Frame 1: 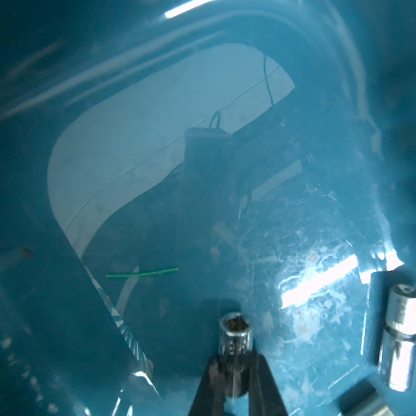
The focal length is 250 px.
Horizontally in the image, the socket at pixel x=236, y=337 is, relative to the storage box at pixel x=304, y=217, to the left.
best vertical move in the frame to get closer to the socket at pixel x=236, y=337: up
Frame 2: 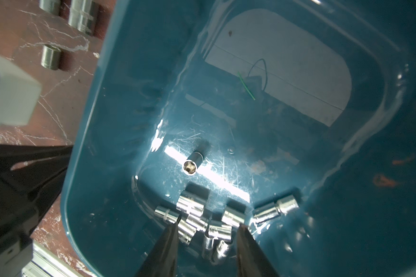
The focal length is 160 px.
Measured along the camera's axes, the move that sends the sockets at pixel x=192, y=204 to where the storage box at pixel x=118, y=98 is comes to 41mm to the left, 78mm up and 46mm back.
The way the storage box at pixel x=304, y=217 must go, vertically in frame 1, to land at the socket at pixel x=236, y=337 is down.
